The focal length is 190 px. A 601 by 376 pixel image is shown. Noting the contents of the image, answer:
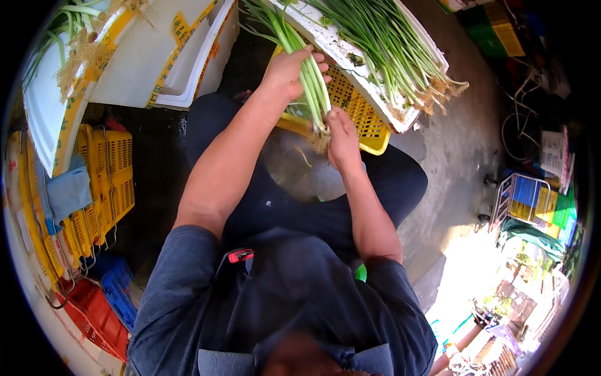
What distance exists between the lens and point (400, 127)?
0.500 meters

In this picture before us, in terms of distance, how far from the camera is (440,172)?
1.106 m

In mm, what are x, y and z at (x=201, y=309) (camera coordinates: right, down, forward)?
(-102, 138, 154)

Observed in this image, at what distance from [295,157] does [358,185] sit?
533 mm

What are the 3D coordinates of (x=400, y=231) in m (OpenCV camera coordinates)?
(0.698, 0.335, 1.114)

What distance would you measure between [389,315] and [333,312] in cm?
8.2

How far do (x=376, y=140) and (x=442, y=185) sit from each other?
1012mm

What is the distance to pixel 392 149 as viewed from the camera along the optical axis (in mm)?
596

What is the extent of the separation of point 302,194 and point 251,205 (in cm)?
55.4

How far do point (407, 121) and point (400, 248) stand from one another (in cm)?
37.9

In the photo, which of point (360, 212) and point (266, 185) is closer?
point (360, 212)

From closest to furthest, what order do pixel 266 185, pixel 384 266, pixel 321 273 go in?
1. pixel 321 273
2. pixel 384 266
3. pixel 266 185

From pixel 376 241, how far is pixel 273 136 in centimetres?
63.2

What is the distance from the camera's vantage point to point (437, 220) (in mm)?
1202

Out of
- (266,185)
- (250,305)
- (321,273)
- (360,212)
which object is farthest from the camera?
(266,185)

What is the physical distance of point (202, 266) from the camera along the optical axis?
20.1 cm

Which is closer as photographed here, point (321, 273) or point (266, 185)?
point (321, 273)

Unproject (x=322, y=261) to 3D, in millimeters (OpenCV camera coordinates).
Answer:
(45, 136, 306)

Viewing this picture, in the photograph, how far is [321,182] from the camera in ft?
3.040

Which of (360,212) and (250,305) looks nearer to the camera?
(250,305)

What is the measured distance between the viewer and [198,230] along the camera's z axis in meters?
0.236

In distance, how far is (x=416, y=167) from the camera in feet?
1.656

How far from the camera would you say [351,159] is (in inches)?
14.04
